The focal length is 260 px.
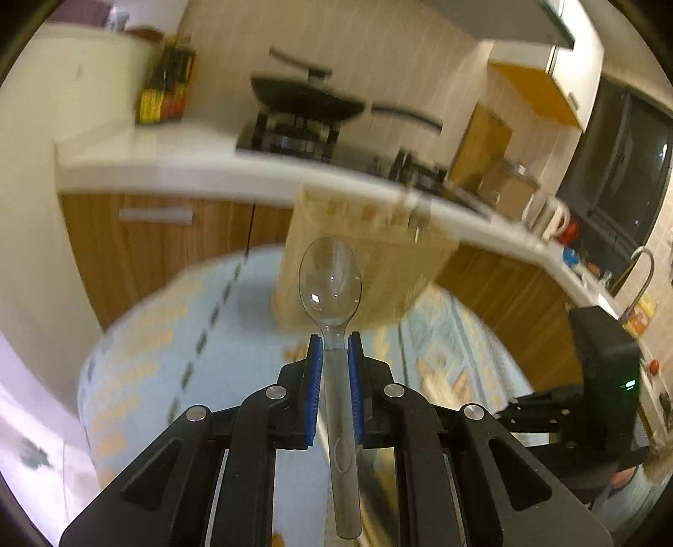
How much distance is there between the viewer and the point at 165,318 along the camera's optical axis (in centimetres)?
23.7

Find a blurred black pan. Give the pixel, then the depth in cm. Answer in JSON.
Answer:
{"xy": [309, 103], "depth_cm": 47.8}

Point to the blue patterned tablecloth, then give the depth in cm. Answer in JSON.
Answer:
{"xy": [168, 337], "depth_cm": 22.3}

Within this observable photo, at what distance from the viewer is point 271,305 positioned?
31.0 cm

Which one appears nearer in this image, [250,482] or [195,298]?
[250,482]

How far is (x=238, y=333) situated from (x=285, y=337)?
2.09 inches

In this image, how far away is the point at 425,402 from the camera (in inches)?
2.83

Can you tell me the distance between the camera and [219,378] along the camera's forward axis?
21.5cm

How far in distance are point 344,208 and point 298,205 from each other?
64 mm

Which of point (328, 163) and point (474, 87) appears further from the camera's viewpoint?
point (474, 87)

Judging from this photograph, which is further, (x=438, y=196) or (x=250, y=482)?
(x=438, y=196)

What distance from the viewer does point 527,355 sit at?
0.843 m

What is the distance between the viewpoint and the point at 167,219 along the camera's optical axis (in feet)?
1.185

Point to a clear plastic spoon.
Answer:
[330, 284]

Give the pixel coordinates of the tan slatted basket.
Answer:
(366,269)

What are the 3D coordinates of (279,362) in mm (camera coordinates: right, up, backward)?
(-58, -87, -254)

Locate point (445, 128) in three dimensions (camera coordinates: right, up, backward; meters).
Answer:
(0.496, 0.684, -0.955)

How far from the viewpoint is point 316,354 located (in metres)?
0.103

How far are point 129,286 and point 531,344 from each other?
1.348 m

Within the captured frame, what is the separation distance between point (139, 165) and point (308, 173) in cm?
28.3

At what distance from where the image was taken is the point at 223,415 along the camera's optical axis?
7.1 cm
